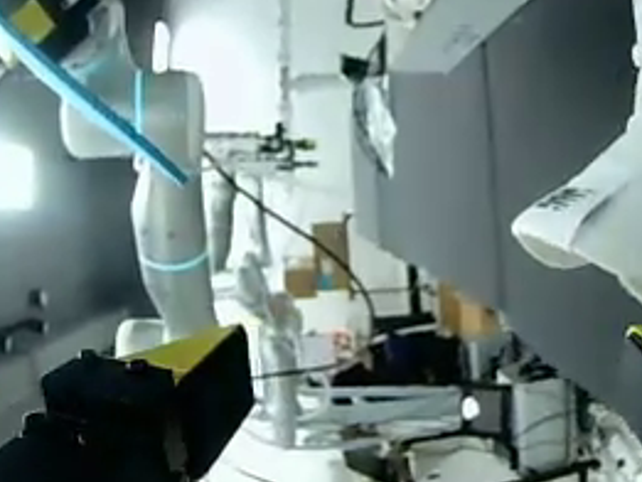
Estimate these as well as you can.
Measured from the camera, the closer of the spot at pixel x=97, y=244 and the spot at pixel x=419, y=11 is the spot at pixel x=419, y=11.
Of the spot at pixel x=43, y=313 and the spot at pixel x=50, y=421, the camera is farther from the spot at pixel x=43, y=313.
Comparing how far the spot at pixel x=355, y=429 and the spot at pixel x=205, y=33 are from the camera, the farther is the spot at pixel x=205, y=33.
In this image, the depth of the spot at pixel x=264, y=320 is roughly 1.78 metres.
From the spot at pixel x=205, y=33 to the spot at pixel x=264, y=320 it is 3.95 metres.
